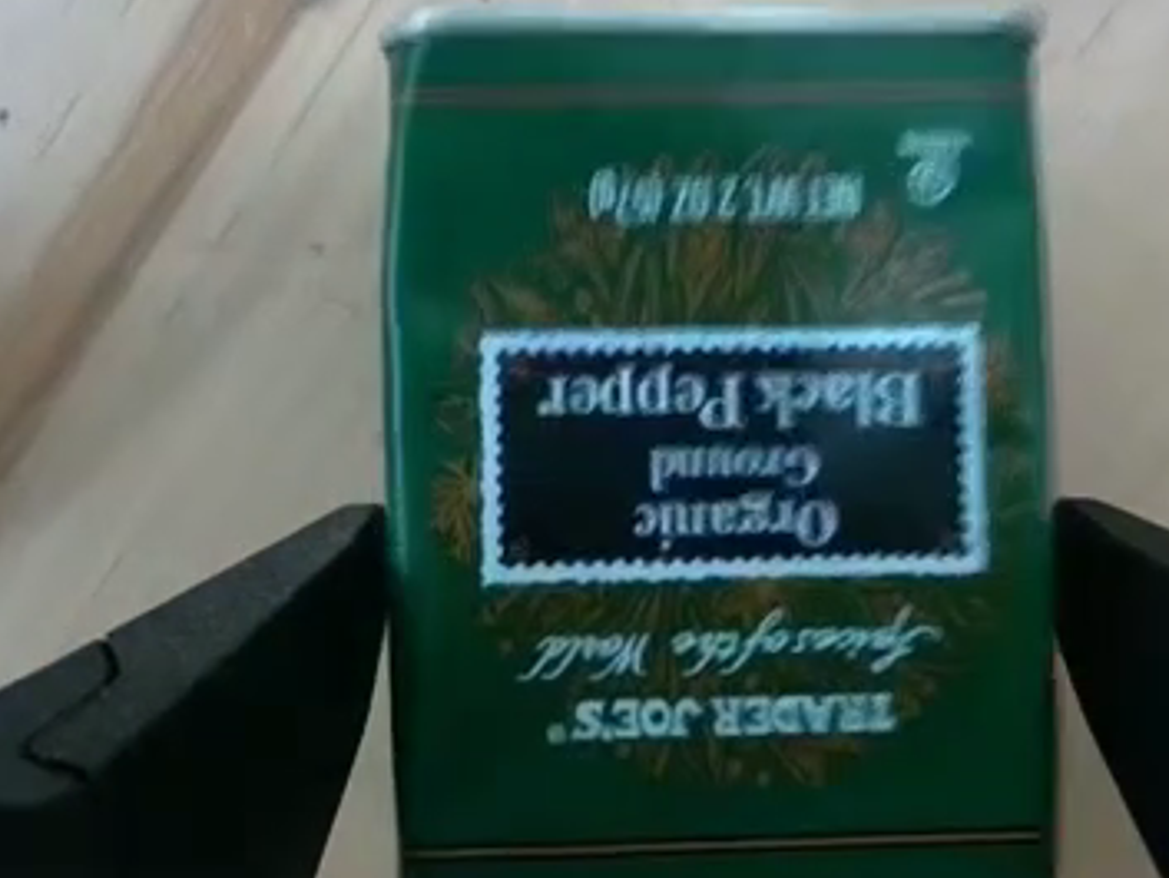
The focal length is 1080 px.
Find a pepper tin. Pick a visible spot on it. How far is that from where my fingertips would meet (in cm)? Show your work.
Where the fingertips would meet: at (725, 546), depth ≈ 11.0 cm
Pepper tin: at (707, 319), depth ≈ 8.7 cm
Ahead = object depth - fingertip depth = 8.7 - 11.0 = -2.3 cm
Right of the fingertips ≈ -0.4 cm
Down from the fingertips ≈ -2.2 cm
Distance = √(ahead² + right² + down²) = √((-2.3)² + (-0.4)² + (-2.2)²) = 3.2 cm
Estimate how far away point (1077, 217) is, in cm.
12.4
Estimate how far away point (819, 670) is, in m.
0.085
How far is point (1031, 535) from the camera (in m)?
0.086
